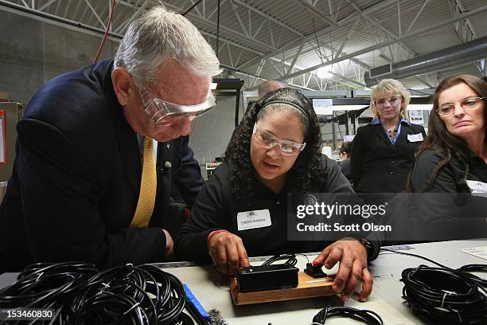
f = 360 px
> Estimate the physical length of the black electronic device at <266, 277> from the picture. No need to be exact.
Looks like 11 centimetres.
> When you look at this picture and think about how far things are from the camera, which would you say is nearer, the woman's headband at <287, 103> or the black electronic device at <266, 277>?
The black electronic device, it seems.
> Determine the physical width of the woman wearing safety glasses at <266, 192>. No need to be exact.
I'd put it at 43 centimetres.
